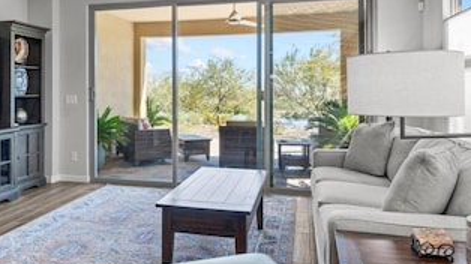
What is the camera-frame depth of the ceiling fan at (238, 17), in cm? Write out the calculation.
Edge pixels: (232, 5), (256, 26)
Physical span across the view ≈ 37.3 cm
Span in pixels = √((256 − 232)² + (26 − 5)²) = 32 px
Focal length ≈ 440 px
Distance = focal length × physical span ÷ span in pixels = 440 × 37.3 ÷ 32 = 512.9 cm
